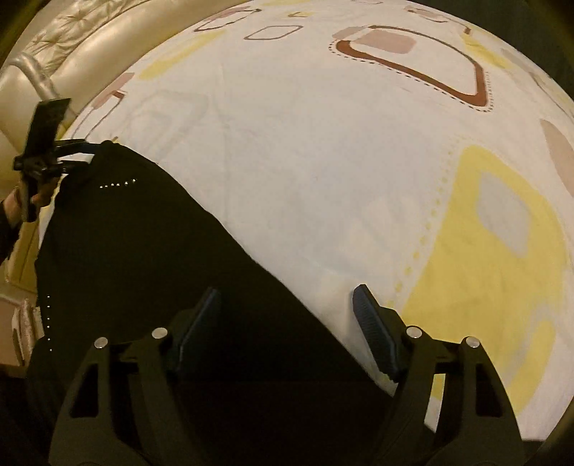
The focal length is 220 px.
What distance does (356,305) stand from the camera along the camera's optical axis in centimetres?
11.0

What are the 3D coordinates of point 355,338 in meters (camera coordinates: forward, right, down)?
(0.114, 0.039, 0.062)

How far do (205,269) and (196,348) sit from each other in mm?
62

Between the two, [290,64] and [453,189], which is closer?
[453,189]

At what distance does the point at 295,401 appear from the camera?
8.9 centimetres

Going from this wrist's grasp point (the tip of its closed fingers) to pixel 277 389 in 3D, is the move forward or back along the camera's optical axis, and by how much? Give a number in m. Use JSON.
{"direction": "back", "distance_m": 0.035}

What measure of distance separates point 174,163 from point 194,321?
0.582ft

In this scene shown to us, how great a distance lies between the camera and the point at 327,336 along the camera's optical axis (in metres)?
0.107

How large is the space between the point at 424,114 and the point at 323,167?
12.8cm

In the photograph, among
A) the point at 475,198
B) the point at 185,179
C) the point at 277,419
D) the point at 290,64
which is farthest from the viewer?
the point at 290,64

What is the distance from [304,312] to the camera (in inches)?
4.52

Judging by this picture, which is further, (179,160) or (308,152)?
(179,160)

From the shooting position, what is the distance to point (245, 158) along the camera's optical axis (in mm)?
179

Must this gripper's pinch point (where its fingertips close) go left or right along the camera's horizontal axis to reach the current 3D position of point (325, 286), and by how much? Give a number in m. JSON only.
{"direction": "right", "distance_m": 0.022}

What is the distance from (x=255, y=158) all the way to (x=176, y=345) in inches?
5.97

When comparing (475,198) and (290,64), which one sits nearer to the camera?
(475,198)

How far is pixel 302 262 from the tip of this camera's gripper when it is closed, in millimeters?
21

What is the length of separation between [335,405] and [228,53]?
487 millimetres

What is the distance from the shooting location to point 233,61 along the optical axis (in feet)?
0.901

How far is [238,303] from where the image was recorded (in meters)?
0.120

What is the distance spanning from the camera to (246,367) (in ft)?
0.340

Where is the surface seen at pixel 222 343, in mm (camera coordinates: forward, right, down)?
(110, -36, 63)

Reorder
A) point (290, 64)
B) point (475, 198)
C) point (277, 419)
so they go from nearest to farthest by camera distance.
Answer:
point (277, 419)
point (475, 198)
point (290, 64)

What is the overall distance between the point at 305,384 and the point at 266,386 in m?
0.020

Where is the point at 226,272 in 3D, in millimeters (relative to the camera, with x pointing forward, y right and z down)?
(129, -37, 25)

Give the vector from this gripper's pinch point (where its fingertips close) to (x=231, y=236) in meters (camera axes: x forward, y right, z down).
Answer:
(0.012, -0.037, -0.033)

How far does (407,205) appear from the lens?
0.137 m
